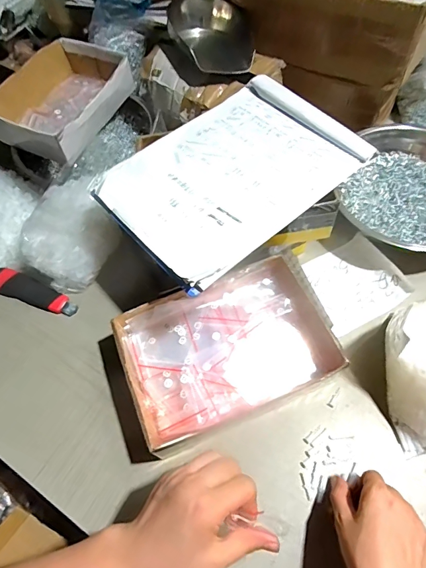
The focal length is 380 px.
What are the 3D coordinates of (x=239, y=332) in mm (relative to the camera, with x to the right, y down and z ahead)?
(34, 64, 502)

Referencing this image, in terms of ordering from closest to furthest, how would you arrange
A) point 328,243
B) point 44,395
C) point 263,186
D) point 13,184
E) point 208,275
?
point 208,275
point 263,186
point 44,395
point 328,243
point 13,184

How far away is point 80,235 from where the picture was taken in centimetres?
57.8

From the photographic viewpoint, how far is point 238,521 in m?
0.35

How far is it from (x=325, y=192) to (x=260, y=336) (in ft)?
0.65

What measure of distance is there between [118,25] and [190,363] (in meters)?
0.67

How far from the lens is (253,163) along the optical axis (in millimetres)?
489

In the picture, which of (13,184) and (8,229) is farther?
(13,184)

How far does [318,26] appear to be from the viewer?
1.919ft

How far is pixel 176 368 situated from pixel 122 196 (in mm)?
228

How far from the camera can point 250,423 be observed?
492mm

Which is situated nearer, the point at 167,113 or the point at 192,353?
the point at 192,353

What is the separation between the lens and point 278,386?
18.90 inches

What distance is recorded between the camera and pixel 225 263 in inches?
16.65

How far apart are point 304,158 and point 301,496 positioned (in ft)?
1.34

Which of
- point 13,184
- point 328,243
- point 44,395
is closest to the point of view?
point 44,395

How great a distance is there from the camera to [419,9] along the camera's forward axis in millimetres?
504

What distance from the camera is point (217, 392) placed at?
47.0cm

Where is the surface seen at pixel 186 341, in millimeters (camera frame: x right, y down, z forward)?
(-35, 75, 501)

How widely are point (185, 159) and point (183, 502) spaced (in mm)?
396

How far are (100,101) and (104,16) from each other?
24.1 centimetres

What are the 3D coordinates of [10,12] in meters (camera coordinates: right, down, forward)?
(-0.519, -0.695, 0.983)
